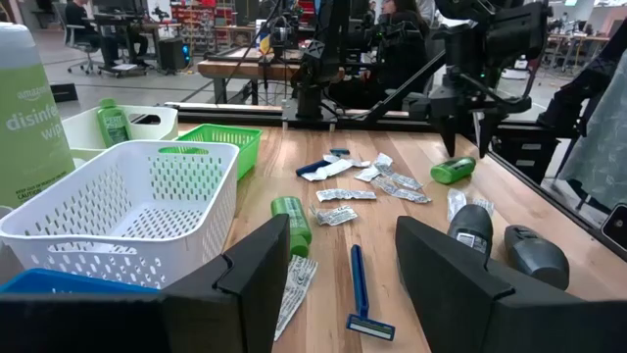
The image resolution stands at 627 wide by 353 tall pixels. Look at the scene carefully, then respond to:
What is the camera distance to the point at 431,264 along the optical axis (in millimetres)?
81

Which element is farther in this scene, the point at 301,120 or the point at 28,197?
the point at 301,120

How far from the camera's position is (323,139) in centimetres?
66.0

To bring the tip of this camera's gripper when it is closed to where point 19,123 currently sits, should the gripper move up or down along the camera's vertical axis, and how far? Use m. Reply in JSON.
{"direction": "up", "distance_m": 0.069}

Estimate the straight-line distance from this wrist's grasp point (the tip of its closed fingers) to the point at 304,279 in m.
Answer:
0.20

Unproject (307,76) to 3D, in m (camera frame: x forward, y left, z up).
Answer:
(0.673, 0.019, 0.216)

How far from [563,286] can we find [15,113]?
0.51 meters

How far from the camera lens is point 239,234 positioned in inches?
14.40

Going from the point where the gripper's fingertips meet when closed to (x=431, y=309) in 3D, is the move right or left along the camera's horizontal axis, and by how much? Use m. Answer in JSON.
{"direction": "right", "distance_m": 0.020}

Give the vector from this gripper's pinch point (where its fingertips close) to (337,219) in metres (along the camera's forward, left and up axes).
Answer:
(0.288, -0.017, -0.031)

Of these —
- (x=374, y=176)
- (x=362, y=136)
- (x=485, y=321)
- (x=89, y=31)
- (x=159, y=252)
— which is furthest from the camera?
(x=89, y=31)

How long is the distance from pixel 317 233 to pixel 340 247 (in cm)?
3.6

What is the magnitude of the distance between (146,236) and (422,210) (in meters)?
0.34

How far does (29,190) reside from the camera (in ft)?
0.98

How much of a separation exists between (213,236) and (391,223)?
219mm

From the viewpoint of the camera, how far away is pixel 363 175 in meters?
0.51

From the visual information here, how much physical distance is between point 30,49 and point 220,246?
0.25 m

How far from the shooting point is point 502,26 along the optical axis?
0.45 m

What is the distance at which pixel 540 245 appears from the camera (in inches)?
11.85

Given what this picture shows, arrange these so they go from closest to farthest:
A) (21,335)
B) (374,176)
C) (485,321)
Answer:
(21,335)
(485,321)
(374,176)

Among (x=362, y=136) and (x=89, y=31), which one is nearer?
(x=362, y=136)

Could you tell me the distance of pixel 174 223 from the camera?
383 millimetres

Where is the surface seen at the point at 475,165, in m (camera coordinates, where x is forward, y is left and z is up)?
(0.530, -0.268, 0.023)

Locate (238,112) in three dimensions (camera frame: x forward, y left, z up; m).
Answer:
(0.762, 0.186, 0.160)

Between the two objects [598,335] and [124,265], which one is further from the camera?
[124,265]

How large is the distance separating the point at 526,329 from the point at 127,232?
0.40 m

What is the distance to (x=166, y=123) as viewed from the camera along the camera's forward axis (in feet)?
1.81
